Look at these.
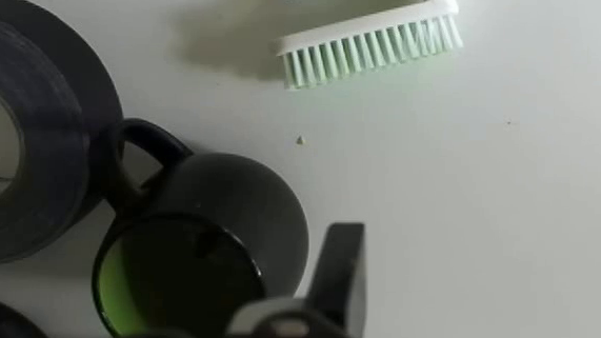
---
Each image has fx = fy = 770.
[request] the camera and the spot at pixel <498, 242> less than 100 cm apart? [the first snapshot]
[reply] yes
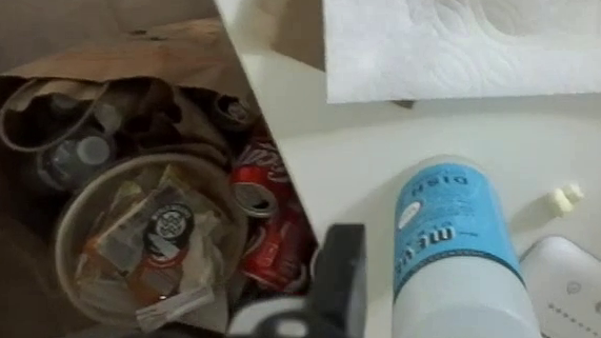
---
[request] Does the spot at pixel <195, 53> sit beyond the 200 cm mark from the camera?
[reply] no
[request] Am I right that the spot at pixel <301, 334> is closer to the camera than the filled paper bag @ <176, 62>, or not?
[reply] yes
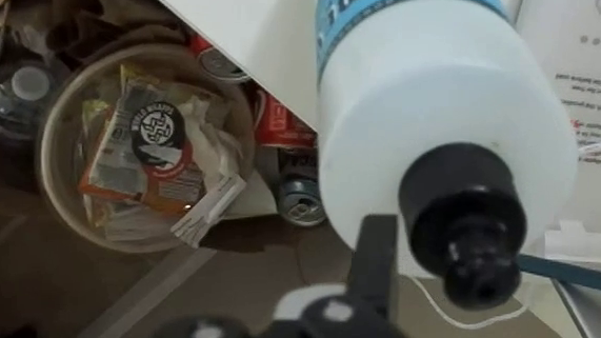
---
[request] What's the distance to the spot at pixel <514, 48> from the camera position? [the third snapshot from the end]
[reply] Roughly 43.4 cm.
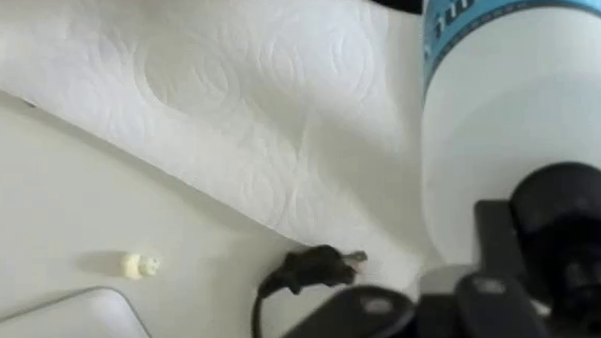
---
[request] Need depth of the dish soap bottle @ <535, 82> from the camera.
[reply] The depth is 16.4 cm.
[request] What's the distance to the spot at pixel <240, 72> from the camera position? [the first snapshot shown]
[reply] Estimated at 46.8 cm.
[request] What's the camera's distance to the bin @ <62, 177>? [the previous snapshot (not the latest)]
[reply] It's about 73.6 cm away.
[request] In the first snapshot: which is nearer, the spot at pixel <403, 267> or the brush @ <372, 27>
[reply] The brush @ <372, 27> is the nearer one.
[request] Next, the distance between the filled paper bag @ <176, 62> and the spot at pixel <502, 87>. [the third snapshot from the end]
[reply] ~50.6 cm
